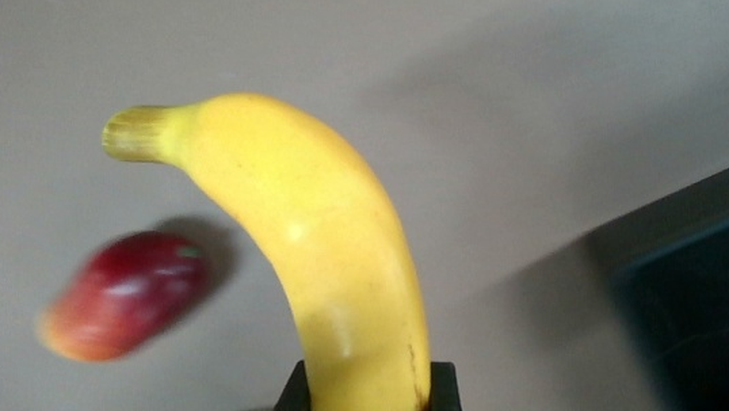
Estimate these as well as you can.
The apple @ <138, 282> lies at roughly 312 mm from the camera.
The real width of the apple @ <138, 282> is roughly 62 mm.
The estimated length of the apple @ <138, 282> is 106 mm.
